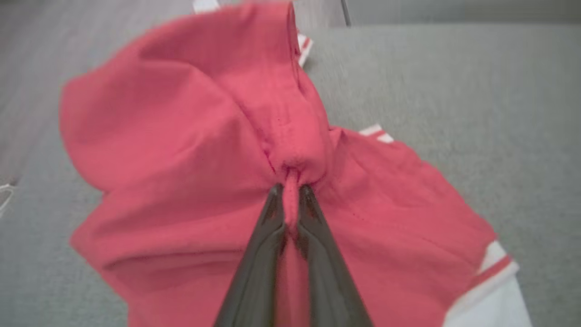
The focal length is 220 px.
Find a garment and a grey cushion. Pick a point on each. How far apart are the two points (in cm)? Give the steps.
Garment: at (194, 124), depth ≈ 11.3 cm
Grey cushion: at (466, 87), depth ≈ 14.7 cm
Gap across the image ≈ 17.2 cm
Depth gap = 14.7 - 11.3 = 3.4 cm
Distance = √(gap across the image² + depth gap²) = √(17.2² + 3.4²) = 17.5 cm
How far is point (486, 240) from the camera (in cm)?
10.0
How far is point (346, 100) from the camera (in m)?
0.15
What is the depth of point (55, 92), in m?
0.19
